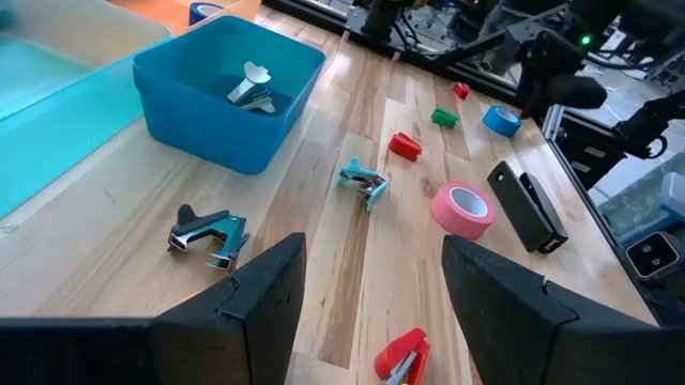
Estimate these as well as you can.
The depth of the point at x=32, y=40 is 13.8 in.
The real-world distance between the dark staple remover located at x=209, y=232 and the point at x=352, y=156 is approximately 7.8 in.
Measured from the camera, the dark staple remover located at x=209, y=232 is 9.3 in away.
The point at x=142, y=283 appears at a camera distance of 8.4 in.
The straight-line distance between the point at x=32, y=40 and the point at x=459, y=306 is 18.6 in.
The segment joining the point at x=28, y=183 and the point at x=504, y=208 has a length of 17.4 in.
